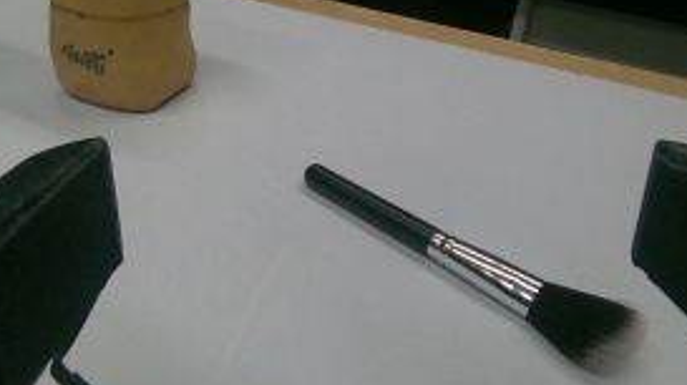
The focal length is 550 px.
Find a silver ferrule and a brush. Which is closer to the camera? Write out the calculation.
Silver ferrule: at (504, 280), depth ≈ 20.8 cm
Brush: at (592, 328), depth ≈ 18.4 cm
Comparison: 18.4 < 20.8
Closer to the camera: brush
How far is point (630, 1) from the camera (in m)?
1.47
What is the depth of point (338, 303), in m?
0.21
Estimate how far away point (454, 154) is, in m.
0.30
